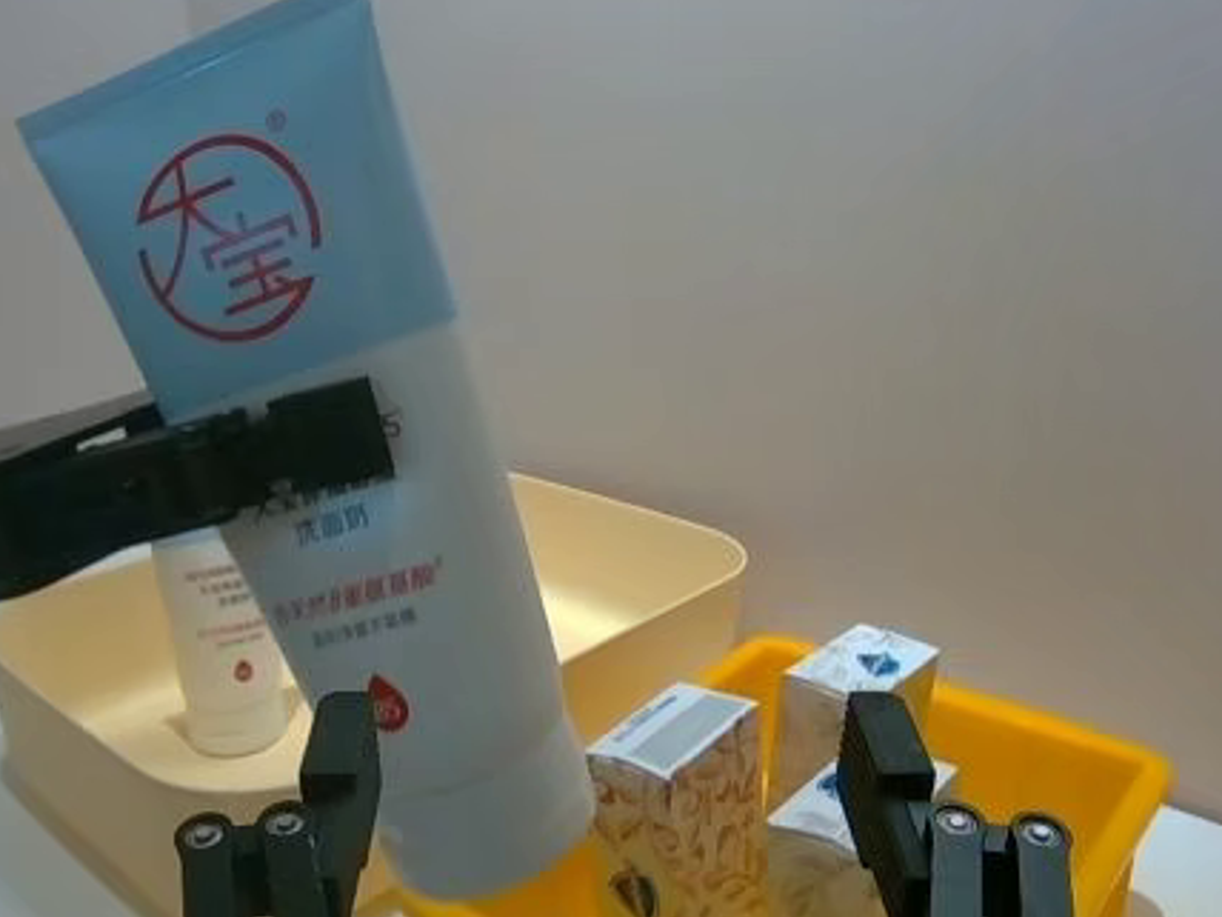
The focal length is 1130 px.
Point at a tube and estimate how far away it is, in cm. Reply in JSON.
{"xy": [232, 178], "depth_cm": 19.8}
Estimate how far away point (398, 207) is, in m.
0.200
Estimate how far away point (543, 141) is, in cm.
65.7
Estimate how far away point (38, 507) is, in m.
0.200
